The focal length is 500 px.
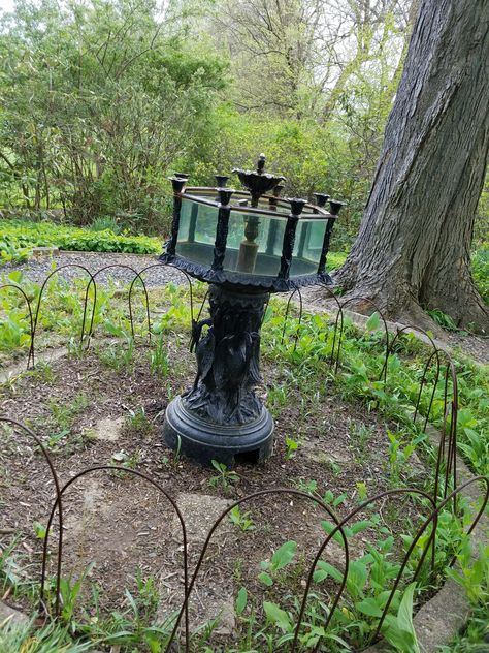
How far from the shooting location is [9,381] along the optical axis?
9.21ft

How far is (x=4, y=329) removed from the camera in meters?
3.18

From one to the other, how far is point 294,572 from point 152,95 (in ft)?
29.7

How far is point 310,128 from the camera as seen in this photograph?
10.7 meters

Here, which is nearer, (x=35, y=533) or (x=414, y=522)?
(x=35, y=533)

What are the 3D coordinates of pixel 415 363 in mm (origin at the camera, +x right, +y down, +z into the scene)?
(1324, 284, 3846)

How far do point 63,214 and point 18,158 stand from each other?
113 cm

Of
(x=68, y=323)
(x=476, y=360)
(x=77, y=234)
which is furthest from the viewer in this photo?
(x=77, y=234)

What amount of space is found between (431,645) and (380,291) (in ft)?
11.4

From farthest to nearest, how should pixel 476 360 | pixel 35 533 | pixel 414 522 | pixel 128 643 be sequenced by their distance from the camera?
pixel 476 360 → pixel 414 522 → pixel 35 533 → pixel 128 643

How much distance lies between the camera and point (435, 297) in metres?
4.97

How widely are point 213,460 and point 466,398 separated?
1.94m

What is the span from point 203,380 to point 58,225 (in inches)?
261

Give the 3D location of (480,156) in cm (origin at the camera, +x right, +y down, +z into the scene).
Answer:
(217, -156, 456)

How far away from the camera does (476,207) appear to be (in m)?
4.82

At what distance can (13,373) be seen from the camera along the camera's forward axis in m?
2.93

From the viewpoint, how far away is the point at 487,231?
9.16 metres

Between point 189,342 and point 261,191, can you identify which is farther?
point 189,342

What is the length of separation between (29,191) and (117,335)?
630 cm

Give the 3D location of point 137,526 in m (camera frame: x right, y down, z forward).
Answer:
(-0.44, 0.81, 2.02)

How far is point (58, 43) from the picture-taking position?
27.8ft

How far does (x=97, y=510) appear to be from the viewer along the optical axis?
2.07 m

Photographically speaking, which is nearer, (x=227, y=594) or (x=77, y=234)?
(x=227, y=594)
